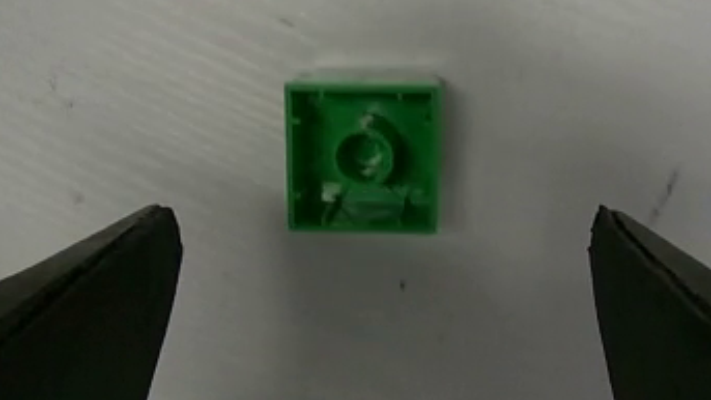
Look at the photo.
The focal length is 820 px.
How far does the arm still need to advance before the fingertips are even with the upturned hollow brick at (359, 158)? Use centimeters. 2.4
